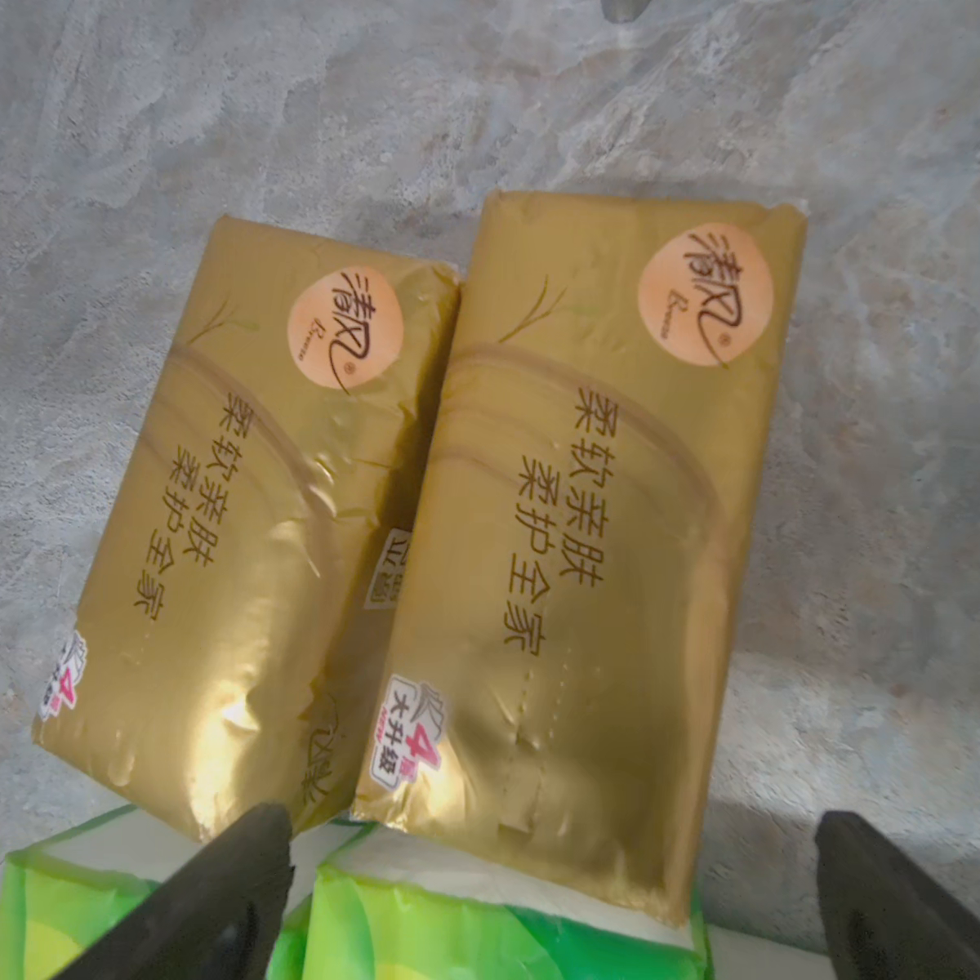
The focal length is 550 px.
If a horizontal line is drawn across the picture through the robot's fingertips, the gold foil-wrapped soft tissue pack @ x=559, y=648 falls above it.
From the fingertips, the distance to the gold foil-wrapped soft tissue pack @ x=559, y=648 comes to 4 centimetres.
